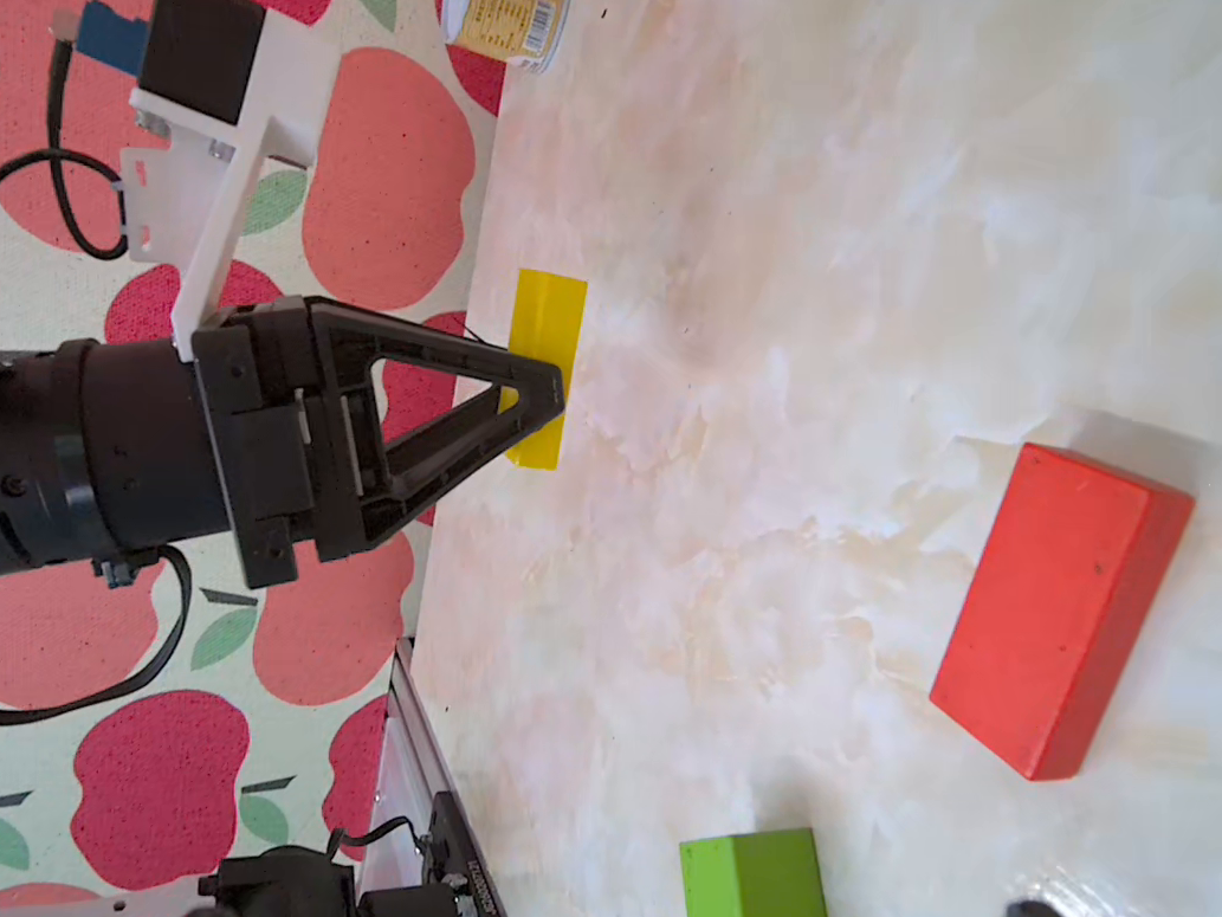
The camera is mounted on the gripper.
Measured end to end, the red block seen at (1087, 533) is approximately 6 centimetres.
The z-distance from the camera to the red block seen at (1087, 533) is 16 centimetres.
